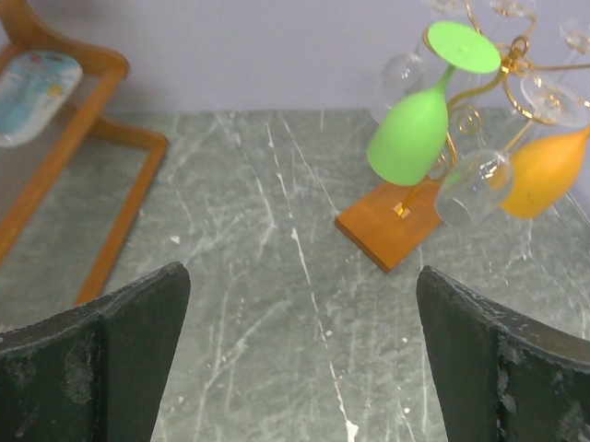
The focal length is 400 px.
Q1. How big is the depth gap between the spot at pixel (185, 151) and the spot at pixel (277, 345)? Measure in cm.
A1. 15.6 centimeters

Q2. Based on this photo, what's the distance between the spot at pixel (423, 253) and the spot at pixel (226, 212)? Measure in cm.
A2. 32.7 centimeters

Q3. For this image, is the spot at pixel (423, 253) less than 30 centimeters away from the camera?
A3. no

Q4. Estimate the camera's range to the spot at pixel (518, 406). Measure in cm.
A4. 7.1 centimeters

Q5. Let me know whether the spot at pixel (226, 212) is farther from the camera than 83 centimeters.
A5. no

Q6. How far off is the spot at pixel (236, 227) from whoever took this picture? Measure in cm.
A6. 61.7 centimeters

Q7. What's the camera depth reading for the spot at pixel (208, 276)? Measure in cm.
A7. 56.7 centimeters

